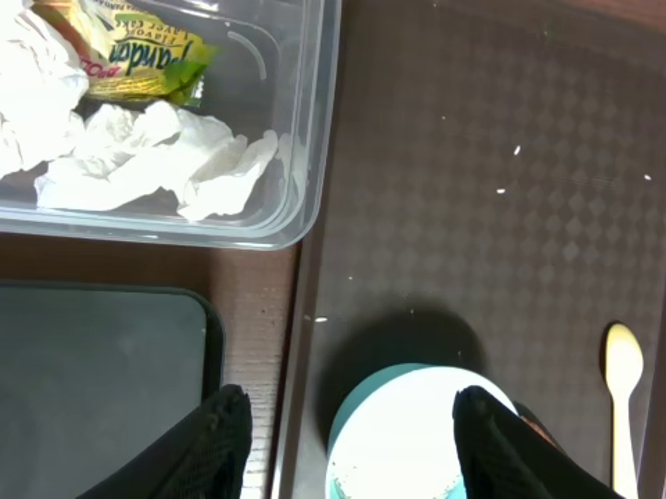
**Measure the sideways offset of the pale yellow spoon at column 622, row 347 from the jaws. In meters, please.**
right by 0.201 m

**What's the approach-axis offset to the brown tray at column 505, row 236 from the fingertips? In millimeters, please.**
209 mm

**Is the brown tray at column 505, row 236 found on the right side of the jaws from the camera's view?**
yes

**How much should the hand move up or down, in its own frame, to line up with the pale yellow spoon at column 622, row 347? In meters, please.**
down by 0.137 m

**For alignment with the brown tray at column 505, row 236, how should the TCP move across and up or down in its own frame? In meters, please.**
right by 0.106 m and down by 0.054 m

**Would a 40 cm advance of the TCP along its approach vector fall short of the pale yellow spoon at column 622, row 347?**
no

